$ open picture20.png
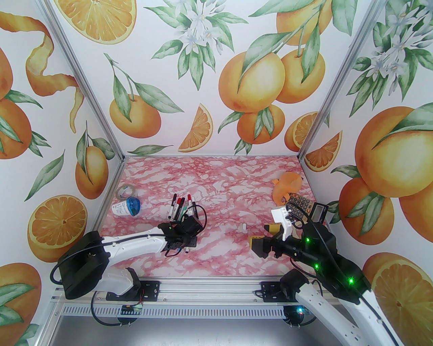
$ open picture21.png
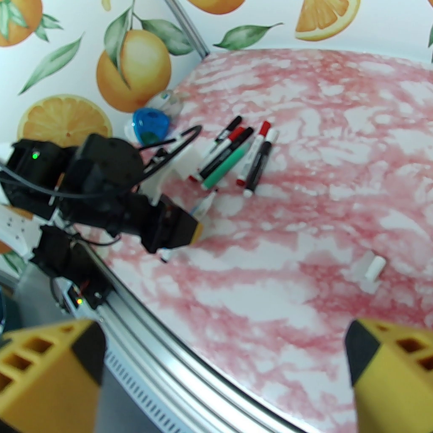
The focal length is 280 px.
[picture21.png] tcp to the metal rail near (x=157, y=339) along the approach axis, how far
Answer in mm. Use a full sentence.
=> The fingertips would come level with the metal rail near (x=157, y=339) after a forward move of 191mm.
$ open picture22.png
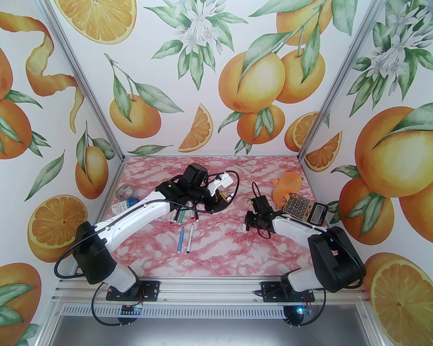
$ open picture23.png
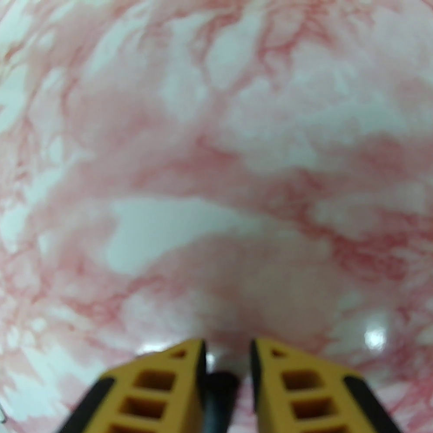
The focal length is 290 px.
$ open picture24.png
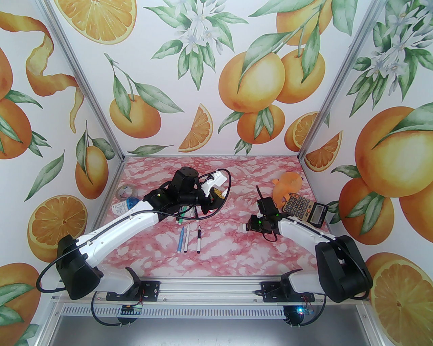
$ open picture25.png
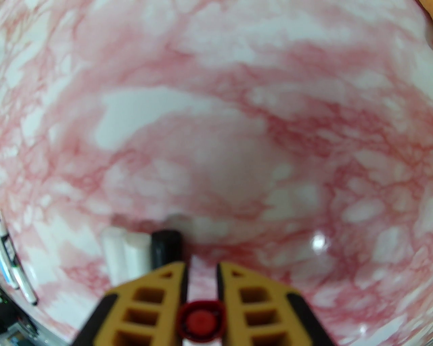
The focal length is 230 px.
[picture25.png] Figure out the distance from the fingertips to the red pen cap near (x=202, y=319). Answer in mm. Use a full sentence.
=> From the fingertips, the distance to the red pen cap near (x=202, y=319) comes to 34mm.
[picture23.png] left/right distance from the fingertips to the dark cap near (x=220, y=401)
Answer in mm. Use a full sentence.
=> Lining my fingers up with the dark cap near (x=220, y=401) takes a sideways move of 6mm left.
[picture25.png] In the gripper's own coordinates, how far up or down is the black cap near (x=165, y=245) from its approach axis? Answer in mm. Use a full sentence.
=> Aligning the fingers with the black cap near (x=165, y=245), as seen in the wrist camera, takes a vertical move of 8mm up.
